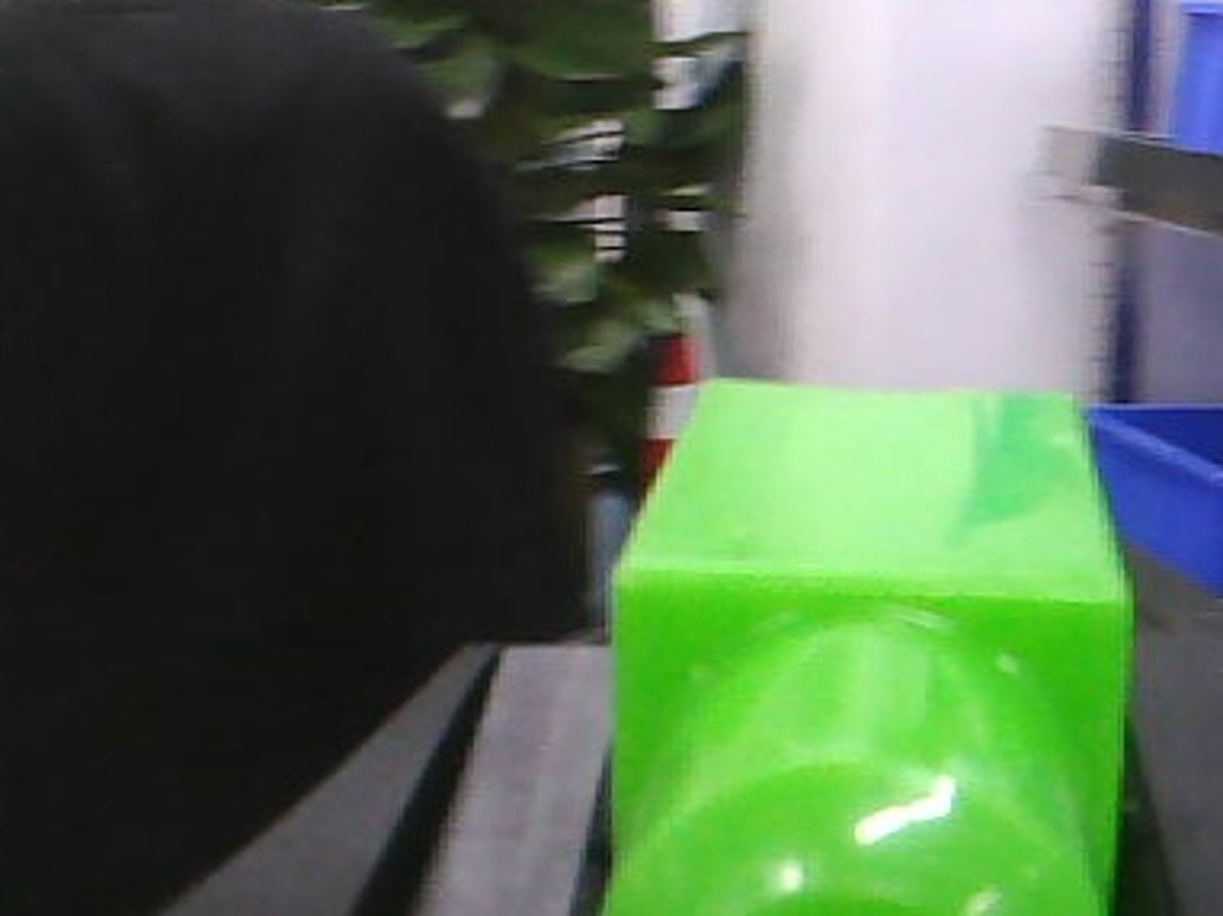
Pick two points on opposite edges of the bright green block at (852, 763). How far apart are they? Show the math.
Physical size: about 2.8 cm
Edge pixels: (613, 752), (1122, 776)
Size in the image = sqrt((1122 - 613)^2 + (776 - 752)^2) = 510 px
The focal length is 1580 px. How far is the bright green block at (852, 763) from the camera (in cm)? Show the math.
Distance = focal length * physical size / size in the image = 1580 * 2.8 / 510 = 8.7 cm
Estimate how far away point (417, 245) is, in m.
1.15
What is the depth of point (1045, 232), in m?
2.24
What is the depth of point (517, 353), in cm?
120.5
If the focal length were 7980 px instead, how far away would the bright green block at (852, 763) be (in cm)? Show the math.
Distance = focal length * physical size / size in the image = 7980 * 2.8 / 510 = 43.8 cm
